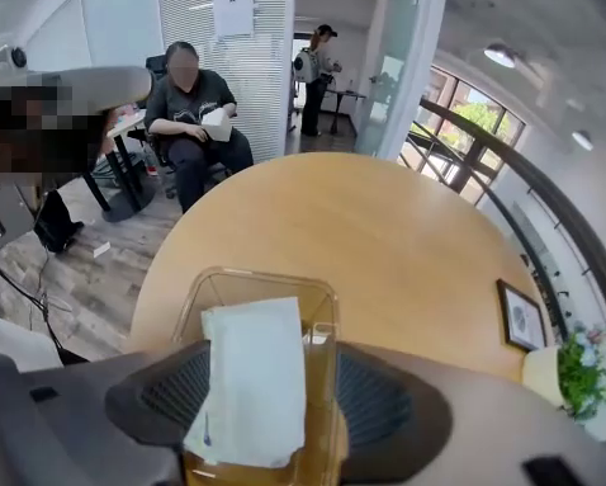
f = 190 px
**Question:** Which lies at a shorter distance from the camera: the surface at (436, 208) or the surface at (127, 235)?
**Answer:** The surface at (436, 208).

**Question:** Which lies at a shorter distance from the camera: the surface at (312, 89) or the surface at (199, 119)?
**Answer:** The surface at (199, 119).

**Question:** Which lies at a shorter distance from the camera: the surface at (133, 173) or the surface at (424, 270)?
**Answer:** The surface at (424, 270).

